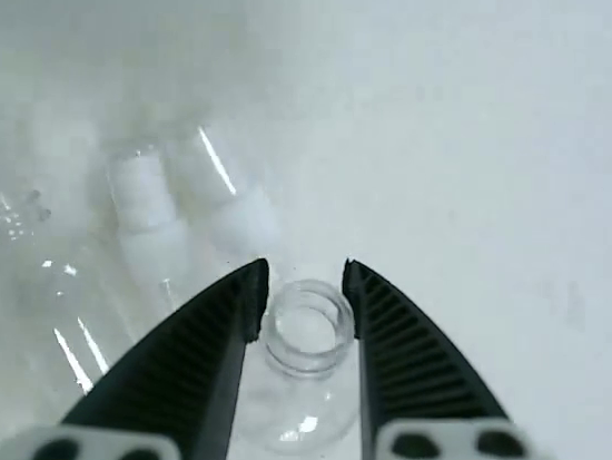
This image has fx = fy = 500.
Is the surface at x=41, y=15 more remote from the camera than the surface at x=593, y=65?

No

Between the surface at x=366, y=340 and the surface at x=593, y=65, how far is it?

0.148 m

What's the distance from my viewpoint to the surface at x=398, y=191?

0.185 m

Which object lies further away from the lens, the surface at x=50, y=368 or the surface at x=366, y=340?

The surface at x=50, y=368

is the camera less than 0.23 m away from the surface at x=385, y=107

Yes

Please tell me the depth of the surface at x=387, y=272 as seen from the camera.

0.194 m

